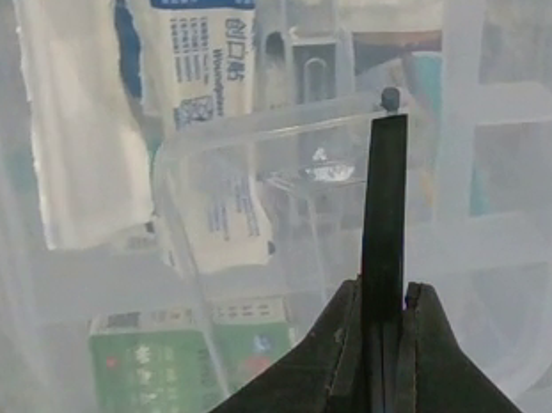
Depth of pixel x=118, y=23 minus depth of pixel x=331, y=387? (Unit: centimetres) Answer: With pixel x=331, y=387 set to zero depth, pixel x=118, y=23 sits at 9.4 centimeters.
Where along the depth axis is pixel x=252, y=55, counting from the camera? (Unit: centimetres) Answer: Pixel x=252, y=55 lies at roughly 19.2 centimeters from the camera.
depth of pixel x=4, y=55
(Unit: centimetres) Answer: Pixel x=4, y=55 sits 18.3 centimeters from the camera.
Looking at this photo, what's the depth of pixel x=139, y=238? (Unit: centimetres) Answer: The z-distance from the camera to pixel x=139, y=238 is 21.1 centimeters.
In this picture, how far from the camera is pixel x=142, y=273? (Unit: centimetres) Answer: Looking through the camera, pixel x=142, y=273 is about 21.5 centimeters away.
Estimate depth: pixel x=171, y=249. (Unit: centimetres) Answer: Pixel x=171, y=249 is at a depth of 21.3 centimeters.
Between pixel x=252, y=55 and pixel x=4, y=55, how far is it? (Unit: centimetres) Answer: Measured point to point, pixel x=4, y=55 and pixel x=252, y=55 are 5.5 centimeters apart.
